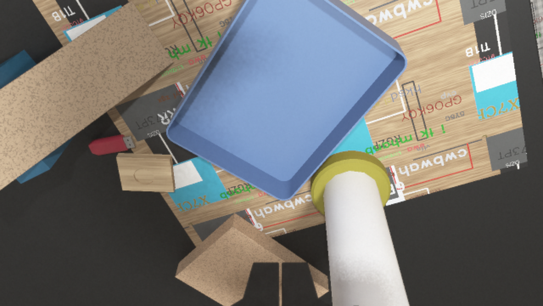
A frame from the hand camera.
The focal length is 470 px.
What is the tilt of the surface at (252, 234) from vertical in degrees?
1
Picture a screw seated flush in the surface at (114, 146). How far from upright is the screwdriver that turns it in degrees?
1
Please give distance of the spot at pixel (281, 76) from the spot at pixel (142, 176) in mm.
203
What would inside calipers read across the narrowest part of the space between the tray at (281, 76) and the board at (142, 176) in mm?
40
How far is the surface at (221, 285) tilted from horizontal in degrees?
0
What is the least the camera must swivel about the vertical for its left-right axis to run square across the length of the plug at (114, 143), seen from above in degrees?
74
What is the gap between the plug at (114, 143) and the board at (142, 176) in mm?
5
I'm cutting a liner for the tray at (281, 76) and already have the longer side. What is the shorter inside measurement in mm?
150
